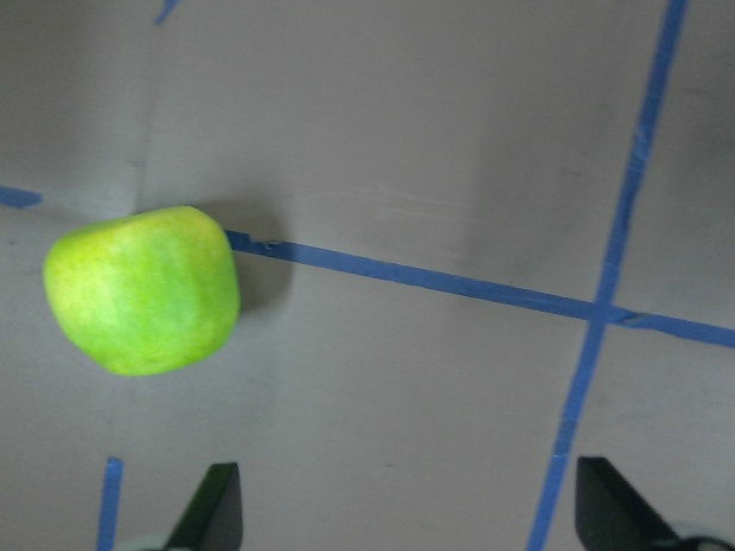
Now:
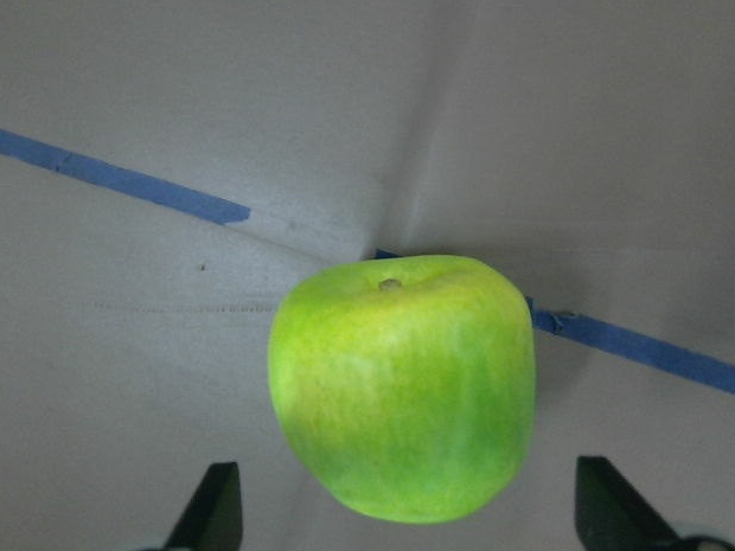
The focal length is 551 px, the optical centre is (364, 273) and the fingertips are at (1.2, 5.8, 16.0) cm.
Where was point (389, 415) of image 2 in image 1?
[113, 295]
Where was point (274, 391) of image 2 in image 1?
[48, 298]
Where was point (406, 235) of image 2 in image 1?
[152, 199]
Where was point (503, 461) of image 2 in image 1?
[199, 319]
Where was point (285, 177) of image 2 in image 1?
[64, 168]
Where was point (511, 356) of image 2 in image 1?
[193, 253]
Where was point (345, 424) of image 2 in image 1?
[89, 305]
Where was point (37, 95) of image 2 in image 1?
out of view
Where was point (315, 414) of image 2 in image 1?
[70, 303]
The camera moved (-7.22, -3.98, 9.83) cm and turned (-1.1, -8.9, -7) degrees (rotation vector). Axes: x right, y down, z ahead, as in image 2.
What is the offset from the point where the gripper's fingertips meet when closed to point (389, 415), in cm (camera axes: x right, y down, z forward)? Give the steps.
Match in image 1: (113, 295)
Lens distortion: small
Corrected for the turn = (113, 295) rotated by (1.1, 8.9, 7) degrees = (210, 259)
Shift in x = 210 - 389 = -179 px
Pixels from centre = 210 - 364 = -154 px
Depth = (focal length * move right - pixels from centre * move ahead) / shift = (551 * (-7.22) - (-154) * 9.83) / (-179) = (-3978.22 - (-1513.82)) / (-179) = -2464.4 / (-179) = 13.8 cm
Right of the camera = (x - centre x) * depth / focal length = (389 - 364) * 13.8 / 551 = 0.6 cm
Down from the camera = (y - centre y) * depth / focal length = (415 - 273) * 13.8 / 551 = 3.6 cm
From the fingertips = (right, down, depth) - fingertips = (0.6, 3.6, 13.8) - (1.2, 5.8, 16.0) = (-0.6, -2.2, -2.2) cm
Between the fingers? no
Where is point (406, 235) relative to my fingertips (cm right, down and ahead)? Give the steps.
Match in image 1: (152, 199)
Lens distortion: small
Corrected for the turn = (152, 199) rotated by (1.1, 8.9, 7) degrees = (255, 173)
Shift in x = 255 - 406 = -151 px
Pixels from centre = 255 - 364 = -109 px
Depth = (focal length * move right - pixels from centre * move ahead) / shift = (551 * (-7.22) - (-109) * 9.83) / (-151) = (-3978.22 - (-1071.47)) / (-151) = -2906.75 / (-151) = 19.2 cm
Right of the camera = (x - centre x) * depth / focal length = (406 - 364) * 19.2 / 551 = 1.5 cm
Down from the camera = (y - centre y) * depth / focal length = (235 - 273) * 19.2 / 551 = -1.3 cm
From the fingertips = (right, down, depth) - fingertips = (1.5, -1.3, 19.2) - (1.2, 5.8, 16.0) = (0.3, -7.1, 3.2) cm
Between the fingers? no
